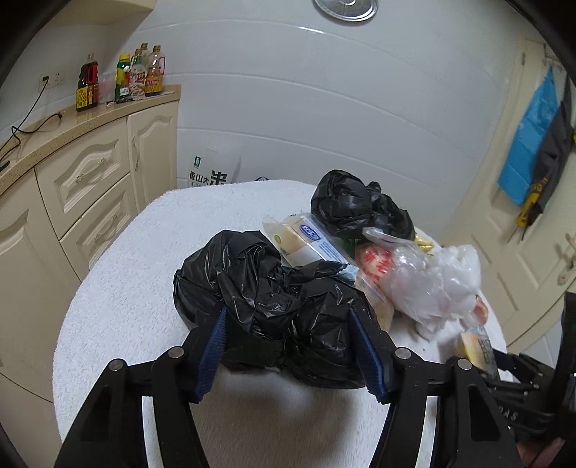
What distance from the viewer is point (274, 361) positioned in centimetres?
10.9

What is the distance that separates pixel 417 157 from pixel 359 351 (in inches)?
44.87

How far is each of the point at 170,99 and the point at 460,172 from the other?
1.48 meters

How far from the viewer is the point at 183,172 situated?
1.08m

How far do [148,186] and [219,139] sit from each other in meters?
0.43

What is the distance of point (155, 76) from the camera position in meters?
0.63

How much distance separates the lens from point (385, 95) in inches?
30.11

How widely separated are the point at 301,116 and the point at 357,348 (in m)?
0.99

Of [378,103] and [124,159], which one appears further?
[378,103]

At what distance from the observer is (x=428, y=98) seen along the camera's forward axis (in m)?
0.72

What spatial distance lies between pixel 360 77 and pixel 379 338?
102.3cm

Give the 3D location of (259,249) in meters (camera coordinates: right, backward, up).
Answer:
(-0.015, -0.122, -0.005)

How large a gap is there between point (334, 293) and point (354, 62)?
1009 mm

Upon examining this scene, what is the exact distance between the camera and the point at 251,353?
10.6 cm

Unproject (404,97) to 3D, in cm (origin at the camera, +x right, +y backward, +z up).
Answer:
(53.5, -75.1, 64.5)

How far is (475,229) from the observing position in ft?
3.57

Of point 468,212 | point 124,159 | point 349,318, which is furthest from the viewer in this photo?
point 468,212

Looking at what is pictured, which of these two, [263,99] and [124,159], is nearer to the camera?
[124,159]

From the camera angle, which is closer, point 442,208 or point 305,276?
point 305,276

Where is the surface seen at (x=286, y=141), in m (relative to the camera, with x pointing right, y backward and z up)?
(0.001, -0.962, 0.454)

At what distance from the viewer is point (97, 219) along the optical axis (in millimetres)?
469

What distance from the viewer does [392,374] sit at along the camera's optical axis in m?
0.06

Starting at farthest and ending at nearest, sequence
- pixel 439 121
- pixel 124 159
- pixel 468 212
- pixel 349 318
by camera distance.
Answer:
pixel 468 212
pixel 439 121
pixel 124 159
pixel 349 318
